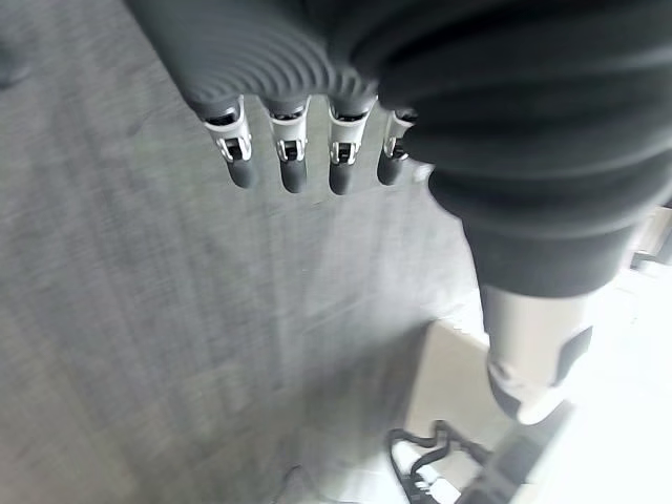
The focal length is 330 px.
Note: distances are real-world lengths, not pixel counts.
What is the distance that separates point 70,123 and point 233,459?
1.144 m

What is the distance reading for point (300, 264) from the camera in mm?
953

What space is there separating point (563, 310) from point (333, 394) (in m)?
1.515

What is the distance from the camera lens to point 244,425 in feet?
3.715

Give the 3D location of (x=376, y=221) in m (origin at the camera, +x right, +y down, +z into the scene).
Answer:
(0.125, -0.167, 1.108)

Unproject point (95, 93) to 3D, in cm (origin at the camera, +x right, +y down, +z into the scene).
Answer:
(-37.0, -26.8, 49.7)

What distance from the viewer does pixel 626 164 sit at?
4.8 cm

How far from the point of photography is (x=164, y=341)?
0.752 m

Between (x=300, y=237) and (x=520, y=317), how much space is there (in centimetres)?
85.7

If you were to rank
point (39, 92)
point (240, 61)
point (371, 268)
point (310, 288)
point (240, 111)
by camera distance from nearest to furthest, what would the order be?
point (240, 61)
point (240, 111)
point (39, 92)
point (310, 288)
point (371, 268)

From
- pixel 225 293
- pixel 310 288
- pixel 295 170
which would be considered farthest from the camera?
pixel 310 288

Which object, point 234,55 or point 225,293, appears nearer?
point 234,55

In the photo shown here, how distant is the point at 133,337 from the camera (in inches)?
27.63

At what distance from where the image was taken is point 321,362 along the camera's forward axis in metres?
1.295

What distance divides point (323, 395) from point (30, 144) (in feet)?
4.128

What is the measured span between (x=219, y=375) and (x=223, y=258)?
0.365 metres

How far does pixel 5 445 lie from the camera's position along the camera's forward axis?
0.628 m

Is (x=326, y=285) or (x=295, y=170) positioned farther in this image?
(x=326, y=285)

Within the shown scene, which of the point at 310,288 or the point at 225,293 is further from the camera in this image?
the point at 310,288

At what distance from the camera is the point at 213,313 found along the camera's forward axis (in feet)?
2.654

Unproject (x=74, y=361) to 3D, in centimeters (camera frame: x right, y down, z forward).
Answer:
(-52.1, 18.1, 64.5)

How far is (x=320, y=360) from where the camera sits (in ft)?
4.215

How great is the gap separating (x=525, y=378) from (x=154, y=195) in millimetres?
679
